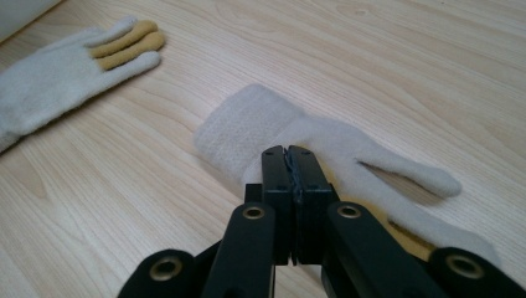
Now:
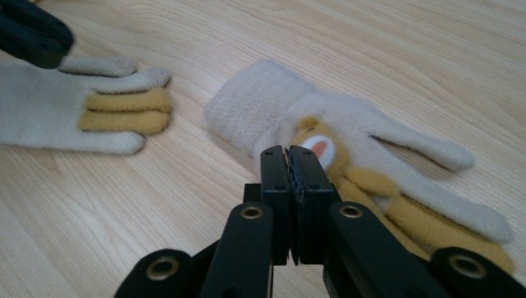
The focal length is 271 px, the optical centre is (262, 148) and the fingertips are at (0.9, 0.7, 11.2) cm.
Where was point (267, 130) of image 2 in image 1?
[255, 159]
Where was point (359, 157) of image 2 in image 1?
[347, 184]
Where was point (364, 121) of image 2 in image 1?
[352, 147]
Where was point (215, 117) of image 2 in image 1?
[204, 144]
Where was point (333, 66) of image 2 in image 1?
[322, 89]
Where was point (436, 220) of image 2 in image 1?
[424, 248]
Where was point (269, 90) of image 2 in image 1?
[258, 116]
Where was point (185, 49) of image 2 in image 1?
[176, 72]
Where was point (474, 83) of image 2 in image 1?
[461, 105]
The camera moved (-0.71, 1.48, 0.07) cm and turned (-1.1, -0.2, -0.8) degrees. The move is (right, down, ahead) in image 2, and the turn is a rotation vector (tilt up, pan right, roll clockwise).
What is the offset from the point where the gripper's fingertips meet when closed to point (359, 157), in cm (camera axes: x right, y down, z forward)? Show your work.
Match in image 1: (347, 184)
Lens distortion: small
Corrected for the turn = (347, 184) rotated by (1.1, 0.2, 0.8) degrees = (347, 180)
Disparity in y = 180 - 157 = 23 px
Pixels from centre = 180 - 148 = 32 px
Depth = (focal length * move down - pixels from centre * move ahead) / disparity = (271 * 1.48 - 32 * 0.07) / 23 = (401.08 - 2.24) / 23 = 398.84 / 23 = 17.3 cm
Right of the camera = (x - centre x) * depth / focal length = (359 - 262) * 17.3 / 271 = 6.2 cm
Down from the camera = (y - centre y) * depth / focal length = (157 - 148) * 17.3 / 271 = 0.6 cm
From the fingertips = (right, down, depth) - fingertips = (6.2, 0.6, 17.3) - (0.9, 0.7, 11.2) = (5.3, -0.1, 6.1) cm
Between the fingers? no
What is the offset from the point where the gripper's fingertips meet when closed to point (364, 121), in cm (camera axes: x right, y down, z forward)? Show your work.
Match in image 1: (352, 147)
Lens distortion: small
Corrected for the turn = (352, 147) rotated by (1.1, 0.2, 0.8) degrees = (353, 143)
Disparity in y = 143 - 121 = 22 px
Pixels from centre = 143 - 148 = -5 px
Depth = (focal length * move down - pixels from centre * move ahead) / disparity = (271 * 1.48 - (-5) * 0.07) / 22 = (401.08 - (-0.35)) / 22 = 401.43 / 22 = 18.2 cm
Right of the camera = (x - centre x) * depth / focal length = (364 - 262) * 18.2 / 271 = 6.9 cm
Down from the camera = (y - centre y) * depth / focal length = (121 - 148) * 18.2 / 271 = -1.8 cm
From the fingertips = (right, down, depth) - fingertips = (6.9, -1.8, 18.2) - (0.9, 0.7, 11.2) = (6.0, -2.5, 7.0) cm
Between the fingers? no
